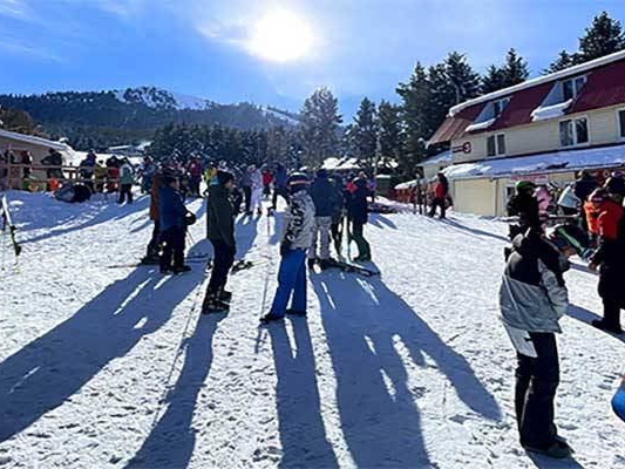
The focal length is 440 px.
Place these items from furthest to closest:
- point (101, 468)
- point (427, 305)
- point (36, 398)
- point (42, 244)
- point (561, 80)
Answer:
point (561, 80), point (42, 244), point (427, 305), point (36, 398), point (101, 468)

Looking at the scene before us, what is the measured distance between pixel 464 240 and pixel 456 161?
18.7 m

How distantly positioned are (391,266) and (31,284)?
6166 mm

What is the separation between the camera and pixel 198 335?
489 centimetres

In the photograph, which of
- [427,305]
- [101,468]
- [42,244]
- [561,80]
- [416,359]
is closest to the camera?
[101,468]

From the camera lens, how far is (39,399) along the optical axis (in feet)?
11.3

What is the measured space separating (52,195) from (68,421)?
57.9 ft

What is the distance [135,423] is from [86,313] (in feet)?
9.69

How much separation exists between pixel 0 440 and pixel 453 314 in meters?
4.75

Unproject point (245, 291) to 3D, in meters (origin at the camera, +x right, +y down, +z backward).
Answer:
(-1.03, 0.88, -6.83)

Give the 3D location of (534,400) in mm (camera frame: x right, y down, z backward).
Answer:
(1429, 1068, -2784)

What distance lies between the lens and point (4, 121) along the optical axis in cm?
5701

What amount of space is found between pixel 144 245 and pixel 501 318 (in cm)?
890

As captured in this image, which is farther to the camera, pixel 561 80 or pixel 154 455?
pixel 561 80

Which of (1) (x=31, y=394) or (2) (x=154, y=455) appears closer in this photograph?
(2) (x=154, y=455)

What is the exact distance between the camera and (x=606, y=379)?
379cm

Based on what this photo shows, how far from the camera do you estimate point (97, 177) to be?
19627mm

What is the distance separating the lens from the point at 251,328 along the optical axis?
5148mm

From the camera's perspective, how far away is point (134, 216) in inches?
577

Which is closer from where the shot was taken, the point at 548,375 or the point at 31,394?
the point at 548,375

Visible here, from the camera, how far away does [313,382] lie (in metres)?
3.79

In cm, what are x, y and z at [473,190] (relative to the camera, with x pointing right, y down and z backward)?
(986, -270, -2660)

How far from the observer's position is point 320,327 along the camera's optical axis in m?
5.21
